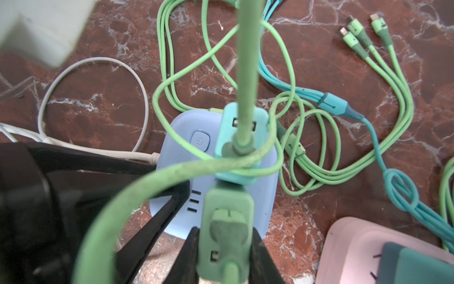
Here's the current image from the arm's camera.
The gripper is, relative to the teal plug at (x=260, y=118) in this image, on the left.
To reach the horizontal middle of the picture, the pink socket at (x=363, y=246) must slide left.
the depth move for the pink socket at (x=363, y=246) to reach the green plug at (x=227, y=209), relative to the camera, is closer
